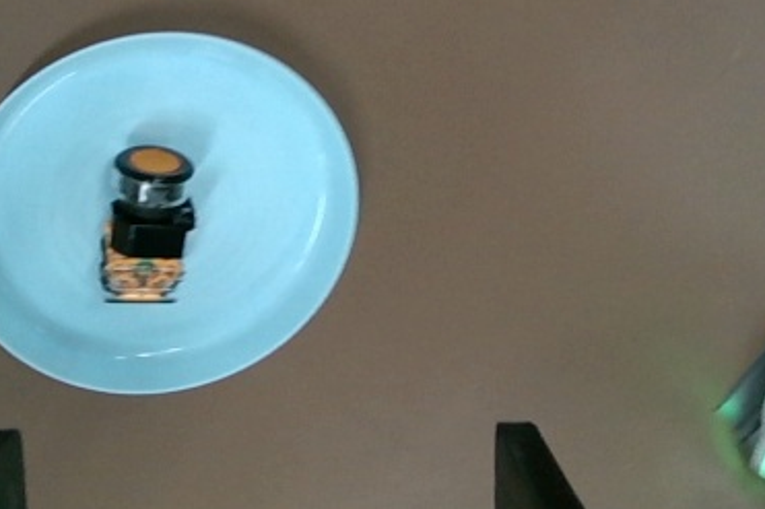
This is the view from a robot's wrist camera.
Along where the gripper points, the separation between its tips and the blue plate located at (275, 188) is 9 inches.
